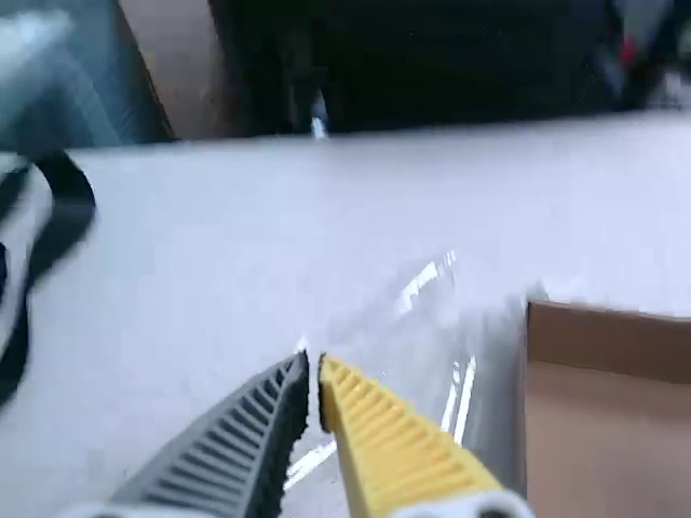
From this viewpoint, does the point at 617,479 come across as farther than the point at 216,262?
No

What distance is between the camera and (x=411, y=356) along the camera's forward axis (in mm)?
328

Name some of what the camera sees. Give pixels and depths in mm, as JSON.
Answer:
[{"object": "bottle", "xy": [432, 325], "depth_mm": 344}]

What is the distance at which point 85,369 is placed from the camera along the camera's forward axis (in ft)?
1.132

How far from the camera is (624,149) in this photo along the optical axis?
0.458m

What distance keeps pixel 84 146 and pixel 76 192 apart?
1.769 feet

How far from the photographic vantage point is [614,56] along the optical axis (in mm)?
570

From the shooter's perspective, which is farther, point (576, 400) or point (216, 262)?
point (216, 262)

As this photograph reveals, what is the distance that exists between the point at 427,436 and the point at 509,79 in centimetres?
54.8

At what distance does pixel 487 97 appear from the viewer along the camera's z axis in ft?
1.909

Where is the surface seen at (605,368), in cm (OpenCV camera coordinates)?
(16.0, 6.8, 30.3)

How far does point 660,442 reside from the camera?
0.272 meters

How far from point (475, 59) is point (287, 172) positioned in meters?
0.248

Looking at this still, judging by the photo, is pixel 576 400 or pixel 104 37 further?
pixel 104 37

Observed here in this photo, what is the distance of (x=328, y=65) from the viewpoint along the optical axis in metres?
0.623

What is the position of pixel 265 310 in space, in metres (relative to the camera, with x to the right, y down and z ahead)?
(-0.062, 0.039, 0.368)

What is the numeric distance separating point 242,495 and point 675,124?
54.8 cm

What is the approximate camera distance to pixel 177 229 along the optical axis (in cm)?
44.3
